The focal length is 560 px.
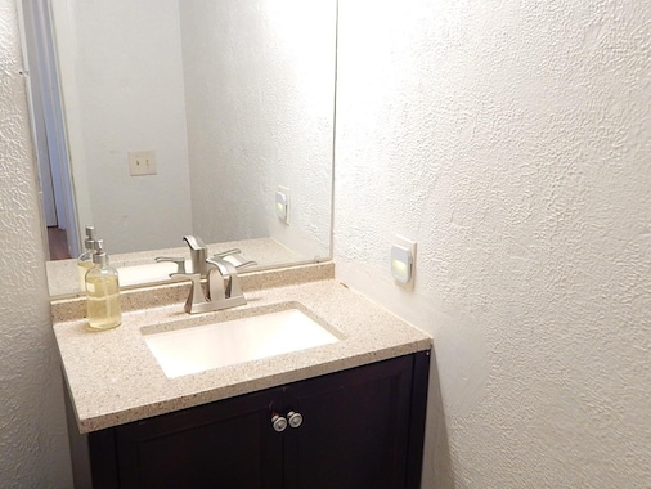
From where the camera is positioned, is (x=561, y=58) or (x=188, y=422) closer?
(x=561, y=58)

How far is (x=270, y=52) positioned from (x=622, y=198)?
41.2 inches

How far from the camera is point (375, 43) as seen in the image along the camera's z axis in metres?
1.33

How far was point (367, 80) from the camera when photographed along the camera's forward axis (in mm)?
1372

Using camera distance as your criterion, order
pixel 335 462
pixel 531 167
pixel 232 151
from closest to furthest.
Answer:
pixel 531 167, pixel 335 462, pixel 232 151

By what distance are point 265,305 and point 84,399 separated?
1.82 ft

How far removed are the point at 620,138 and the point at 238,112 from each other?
1018 mm

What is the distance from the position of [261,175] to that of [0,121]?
66cm

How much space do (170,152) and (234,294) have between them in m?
0.40

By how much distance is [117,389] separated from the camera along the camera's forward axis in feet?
3.39

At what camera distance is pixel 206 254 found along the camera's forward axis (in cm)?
146

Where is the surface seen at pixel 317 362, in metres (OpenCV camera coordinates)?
(-0.02, 0.24, 1.14)

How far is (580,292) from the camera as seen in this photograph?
2.92 feet

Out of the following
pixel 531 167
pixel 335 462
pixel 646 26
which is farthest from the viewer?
pixel 335 462

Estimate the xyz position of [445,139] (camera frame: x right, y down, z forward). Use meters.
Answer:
(0.24, -0.21, 1.13)

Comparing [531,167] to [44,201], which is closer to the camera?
[531,167]

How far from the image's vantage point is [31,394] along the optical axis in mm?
1340

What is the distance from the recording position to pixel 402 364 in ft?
4.10

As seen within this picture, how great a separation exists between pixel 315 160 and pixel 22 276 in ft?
2.58

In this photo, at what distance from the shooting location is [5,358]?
129cm

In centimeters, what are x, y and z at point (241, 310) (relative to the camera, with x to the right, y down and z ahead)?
(-21, 17, 144)

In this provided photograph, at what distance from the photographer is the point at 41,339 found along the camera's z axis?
1316 mm

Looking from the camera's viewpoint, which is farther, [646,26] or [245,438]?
[245,438]
